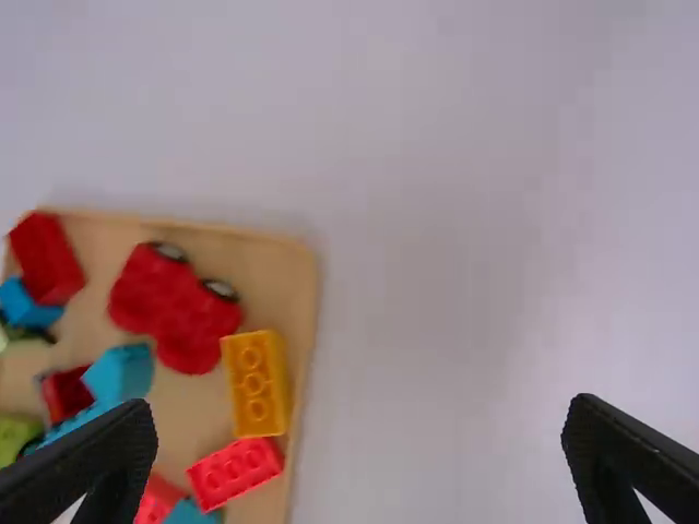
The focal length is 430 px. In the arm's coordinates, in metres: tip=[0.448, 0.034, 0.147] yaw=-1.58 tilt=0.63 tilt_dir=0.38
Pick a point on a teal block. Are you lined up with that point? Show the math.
Teal block: pixel (122, 371)
Spot straight below the gripper: (436, 355)
Gap right in the image ≈ -0.202 m
Gap up in the image ≈ -0.012 m
Image right, in the arm's axes = (cos(yaw), sin(yaw)) = (cos(-1.58), sin(-1.58)) = (-0.009, -1.000)
Image up, in the arm's axes = (-sin(yaw), cos(yaw)) = (1.000, -0.009)
Move = gap right * image right + gap up * image up = -0.202 * (-0.009, -1.000) + (-0.012) * (1.000, -0.009) = (-0.010, 0.202) m
Target = tip + move = (0.448, 0.034) + (-0.010, 0.202) = (0.438, 0.236) m
Distance to move = sqrt((-0.010)^2 + 0.202^2) = 0.202 m
Lined up (within 0.02 m)? 0.202 >= 0.02, so no
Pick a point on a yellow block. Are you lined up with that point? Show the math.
Yellow block: pixel (257, 382)
Spot straight below the gripper: (436, 355)
Gap right in the image ≈ -0.110 m
Gap up in the image ≈ -0.017 m
Image right, in the arm's axes = (cos(yaw), sin(yaw)) = (cos(-1.58), sin(-1.58)) = (-0.009, -1.000)
Image up, in the arm's axes = (-sin(yaw), cos(yaw)) = (1.000, -0.009)
Move = gap right * image right + gap up * image up = -0.110 * (-0.009, -1.000) + (-0.017) * (1.000, -0.009) = (-0.016, 0.110) m
Target = tip + move = (0.448, 0.034) + (-0.016, 0.110) = (0.432, 0.144) m
Distance to move = sqrt((-0.016)^2 + 0.110^2) = 0.111 m
Lined up (within 0.02 m)? 0.111 >= 0.02, so no
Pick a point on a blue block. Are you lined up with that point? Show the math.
Blue block: pixel (25, 305)
Spot straight below the gripper: (436, 355)
Gap right in the image ≈ -0.294 m
Gap up in the image ≈ 0.033 m
Image right, in the arm's axes = (cos(yaw), sin(yaw)) = (cos(-1.58), sin(-1.58)) = (-0.009, -1.000)
Image up, in the arm's axes = (-sin(yaw), cos(yaw)) = (1.000, -0.009)
Move = gap right * image right + gap up * image up = -0.294 * (-0.009, -1.000) + 0.033 * (1.000, -0.009) = (0.036, 0.294) m
Target = tip + move = (0.448, 0.034) + (0.036, 0.294) = (0.484, 0.328) m
Distance to move = sqrt(0.036^2 + 0.294^2) = 0.296 m
Lined up (within 0.02 m)? 0.296 >= 0.02, so no
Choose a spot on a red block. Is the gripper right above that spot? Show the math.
Red block: pixel (47, 257)
Spot straight below the gripper: (436, 355)
Gap right in the image ≈ -0.283 m
Gap up in the image ≈ 0.069 m
Image right, in the arm's axes = (cos(yaw), sin(yaw)) = (cos(-1.58), sin(-1.58)) = (-0.009, -1.000)
Image up, in the arm's axes = (-sin(yaw), cos(yaw)) = (1.000, -0.009)
Move = gap right * image right + gap up * image up = -0.283 * (-0.009, -1.000) + 0.069 * (1.000, -0.009) = (0.072, 0.282) m
Target = tip + move = (0.448, 0.034) + (0.072, 0.282) = (0.520, 0.316) m
Distance to move = sqrt(0.072^2 + 0.282^2) = 0.291 m
Lined up (within 0.02 m)? 0.291 >= 0.02, so no
